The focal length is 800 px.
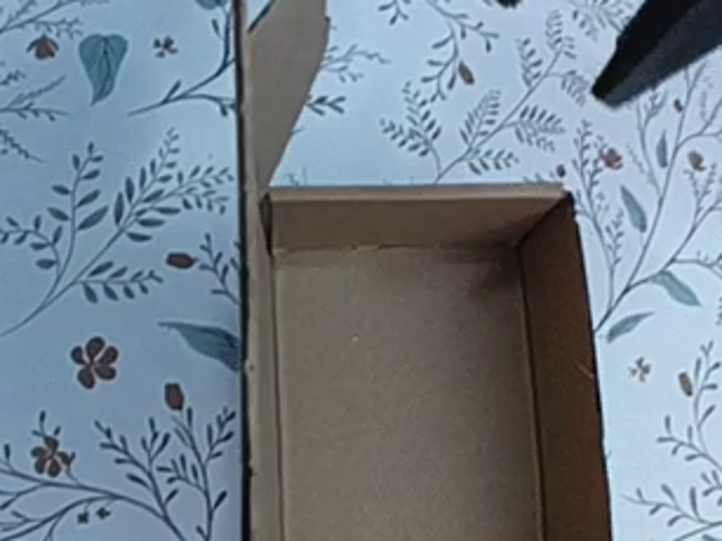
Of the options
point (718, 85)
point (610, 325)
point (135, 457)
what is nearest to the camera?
point (135, 457)

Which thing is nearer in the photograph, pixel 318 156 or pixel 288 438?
pixel 288 438

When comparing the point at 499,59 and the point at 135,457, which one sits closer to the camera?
the point at 135,457

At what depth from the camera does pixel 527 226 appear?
10.37 inches

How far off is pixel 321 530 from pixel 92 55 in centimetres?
20.0

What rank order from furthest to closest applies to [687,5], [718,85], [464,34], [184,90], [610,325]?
[718,85], [464,34], [610,325], [184,90], [687,5]

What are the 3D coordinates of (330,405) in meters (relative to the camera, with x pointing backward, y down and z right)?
(-0.263, 0.045, -0.010)

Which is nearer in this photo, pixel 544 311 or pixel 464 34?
pixel 544 311

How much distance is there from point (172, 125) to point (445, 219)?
116 millimetres

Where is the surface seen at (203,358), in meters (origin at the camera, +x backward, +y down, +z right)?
(-0.272, 0.031, -0.054)

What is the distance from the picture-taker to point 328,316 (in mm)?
269

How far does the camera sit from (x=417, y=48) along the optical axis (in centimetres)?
35.0

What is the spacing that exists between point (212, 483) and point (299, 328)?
0.196ft

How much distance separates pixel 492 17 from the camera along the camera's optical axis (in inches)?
14.65

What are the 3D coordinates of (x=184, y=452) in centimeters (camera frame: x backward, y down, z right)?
(-25.8, 6.1, -5.8)

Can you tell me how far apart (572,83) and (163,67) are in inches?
7.64

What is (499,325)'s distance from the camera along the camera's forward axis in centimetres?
27.5

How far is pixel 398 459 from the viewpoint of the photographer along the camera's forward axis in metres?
0.260

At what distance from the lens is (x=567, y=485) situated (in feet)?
0.819

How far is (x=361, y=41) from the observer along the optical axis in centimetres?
34.1

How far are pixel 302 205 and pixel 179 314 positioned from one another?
68 mm

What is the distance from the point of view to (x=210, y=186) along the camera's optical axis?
295 millimetres

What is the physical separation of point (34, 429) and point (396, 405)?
0.120 m
